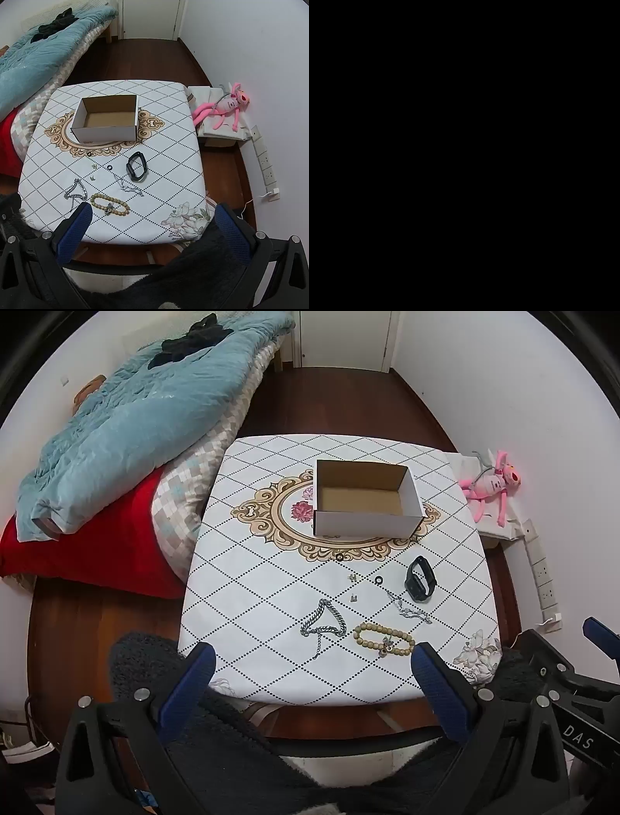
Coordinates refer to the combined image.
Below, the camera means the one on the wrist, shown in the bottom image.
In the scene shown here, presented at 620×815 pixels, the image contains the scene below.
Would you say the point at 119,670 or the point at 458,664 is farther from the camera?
the point at 458,664

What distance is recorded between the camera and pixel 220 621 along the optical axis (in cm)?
34.9

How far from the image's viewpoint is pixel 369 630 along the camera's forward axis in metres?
0.345

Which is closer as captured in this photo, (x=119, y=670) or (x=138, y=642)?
(x=119, y=670)

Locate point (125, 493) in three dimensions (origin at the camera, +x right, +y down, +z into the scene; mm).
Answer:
(-390, -171, 365)

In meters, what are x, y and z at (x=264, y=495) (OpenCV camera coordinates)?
(-0.092, -0.156, 0.441)

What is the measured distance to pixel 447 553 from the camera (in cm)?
39.6

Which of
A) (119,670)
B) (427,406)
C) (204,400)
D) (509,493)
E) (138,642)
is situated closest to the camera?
(119,670)

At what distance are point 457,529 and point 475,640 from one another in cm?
22.3

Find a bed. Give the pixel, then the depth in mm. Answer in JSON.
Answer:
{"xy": [117, 528], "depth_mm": 384}

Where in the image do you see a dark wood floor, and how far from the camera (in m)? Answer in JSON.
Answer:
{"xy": [329, 404], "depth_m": 1.293}

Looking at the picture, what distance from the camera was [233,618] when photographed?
13.83 inches

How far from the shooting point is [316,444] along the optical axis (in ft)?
1.635

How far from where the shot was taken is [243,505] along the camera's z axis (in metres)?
0.430

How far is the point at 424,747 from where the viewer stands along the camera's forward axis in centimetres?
28.8

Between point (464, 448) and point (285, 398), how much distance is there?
120.3 cm

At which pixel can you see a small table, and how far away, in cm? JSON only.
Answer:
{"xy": [240, 621], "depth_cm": 35.0}

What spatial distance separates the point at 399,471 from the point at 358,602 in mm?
255

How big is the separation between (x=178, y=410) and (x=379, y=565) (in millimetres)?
549

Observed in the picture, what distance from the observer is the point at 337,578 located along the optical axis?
1.237 ft
